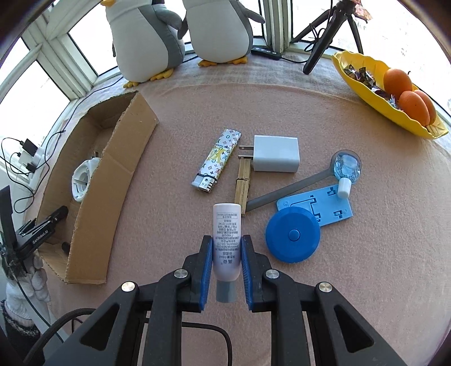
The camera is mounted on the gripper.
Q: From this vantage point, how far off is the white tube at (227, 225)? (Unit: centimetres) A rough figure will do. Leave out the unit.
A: 11
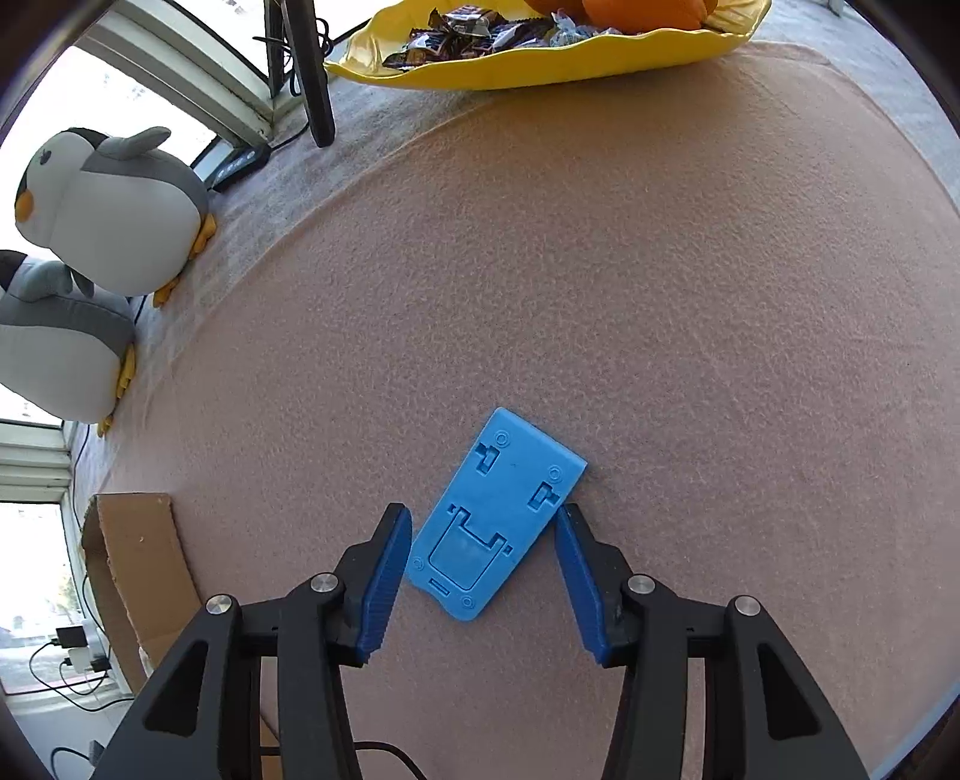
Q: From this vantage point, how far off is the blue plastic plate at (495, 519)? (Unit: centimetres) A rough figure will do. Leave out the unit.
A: 13
